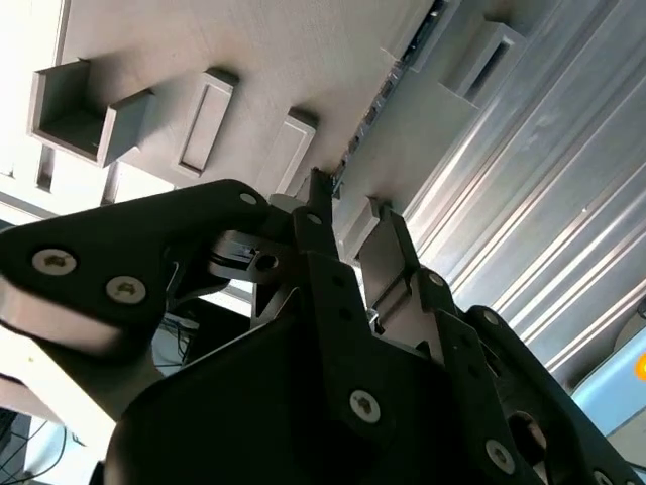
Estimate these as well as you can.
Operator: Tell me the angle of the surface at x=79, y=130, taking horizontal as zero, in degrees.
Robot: 85
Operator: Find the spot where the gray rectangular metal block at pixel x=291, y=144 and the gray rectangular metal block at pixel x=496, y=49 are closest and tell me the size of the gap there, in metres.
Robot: 0.067
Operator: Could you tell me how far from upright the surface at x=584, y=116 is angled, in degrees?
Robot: 90
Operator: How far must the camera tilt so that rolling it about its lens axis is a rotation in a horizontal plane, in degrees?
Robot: 32
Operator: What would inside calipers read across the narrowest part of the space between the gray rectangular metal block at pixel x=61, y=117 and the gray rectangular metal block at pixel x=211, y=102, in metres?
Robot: 0.022
